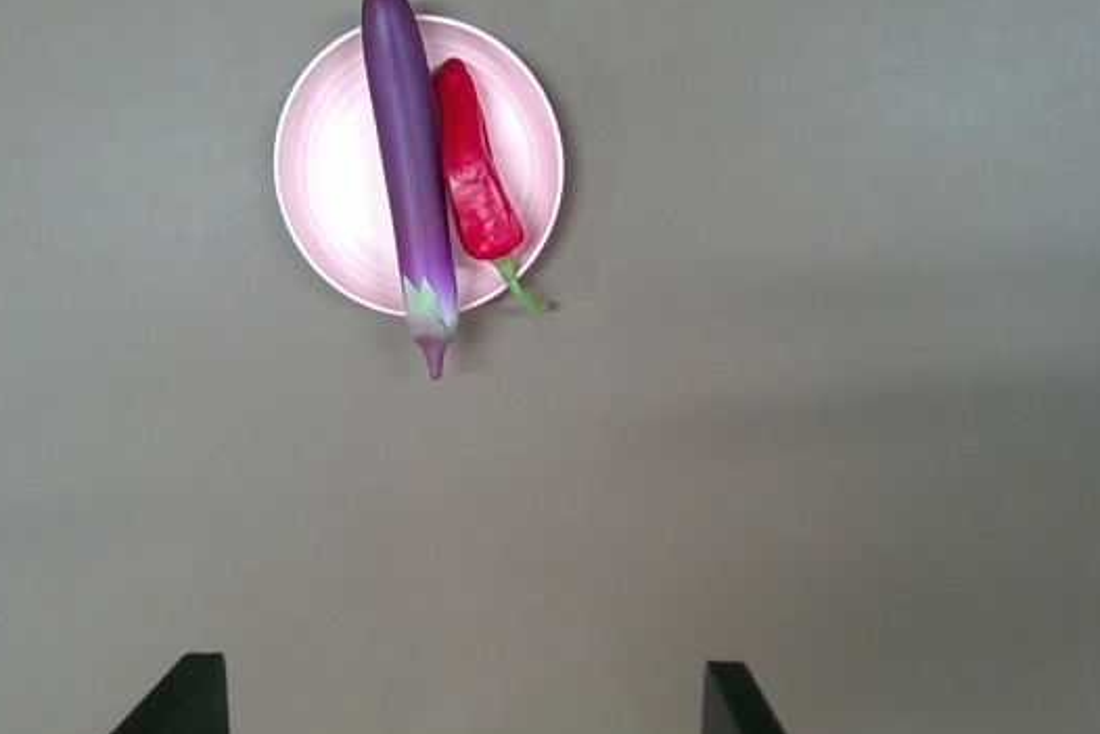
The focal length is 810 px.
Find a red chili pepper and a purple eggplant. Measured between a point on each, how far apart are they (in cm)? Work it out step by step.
Red chili pepper: pixel (490, 226), depth ≈ 53.0 cm
Purple eggplant: pixel (392, 38), depth ≈ 49.5 cm
Difference in the image plane ≈ 12.4 cm
Depth difference = 53.0 − 49.5 = 3.5 cm
Distance = √(difference in the image plane² + depth difference²) = √(12.4² + 3.5²) = 12.9 cm
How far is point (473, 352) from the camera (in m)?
0.602
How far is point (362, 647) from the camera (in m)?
0.662
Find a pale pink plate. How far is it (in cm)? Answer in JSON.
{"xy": [327, 151], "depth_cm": 56.5}
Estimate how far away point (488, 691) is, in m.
0.666
